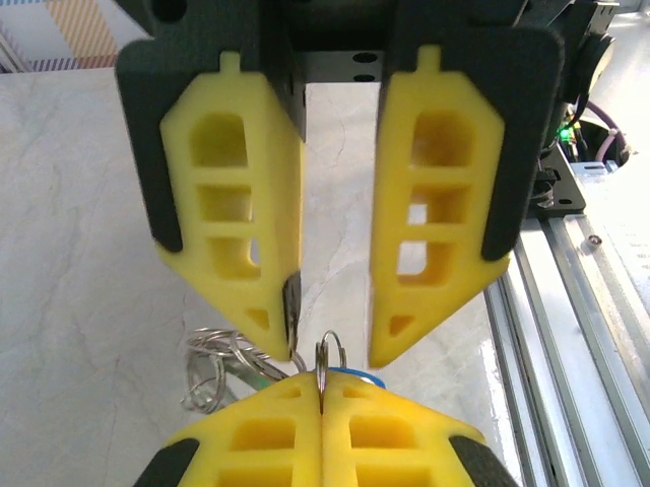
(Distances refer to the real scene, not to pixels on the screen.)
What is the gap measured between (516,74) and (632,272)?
1.072ft

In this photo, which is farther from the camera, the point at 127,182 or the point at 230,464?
the point at 127,182

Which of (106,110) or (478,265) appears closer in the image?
(478,265)

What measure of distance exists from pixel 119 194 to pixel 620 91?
57.9cm

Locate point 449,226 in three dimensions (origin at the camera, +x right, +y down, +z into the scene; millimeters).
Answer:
(24, -3, 73)

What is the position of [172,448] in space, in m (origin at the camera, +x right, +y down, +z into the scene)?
(-0.023, 0.032, 0.062)

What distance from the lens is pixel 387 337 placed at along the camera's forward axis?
8.3 centimetres

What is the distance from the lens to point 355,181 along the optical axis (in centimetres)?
40.2

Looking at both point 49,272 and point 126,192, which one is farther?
point 126,192

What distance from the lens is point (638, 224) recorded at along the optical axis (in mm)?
337

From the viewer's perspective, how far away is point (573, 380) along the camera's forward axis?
0.260 m

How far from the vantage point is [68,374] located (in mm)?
297

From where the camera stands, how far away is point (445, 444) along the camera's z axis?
6.1 centimetres

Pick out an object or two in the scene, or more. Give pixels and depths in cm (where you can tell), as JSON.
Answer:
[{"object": "marbled tabletop", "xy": [103, 255], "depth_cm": 37.2}, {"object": "blue-headed key", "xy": [377, 381]}, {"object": "keyring", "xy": [215, 363]}]

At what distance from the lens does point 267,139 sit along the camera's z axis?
70 millimetres

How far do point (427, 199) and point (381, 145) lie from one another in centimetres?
1.8

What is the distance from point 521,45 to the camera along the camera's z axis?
6.0 centimetres

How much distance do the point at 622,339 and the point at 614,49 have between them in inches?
17.56
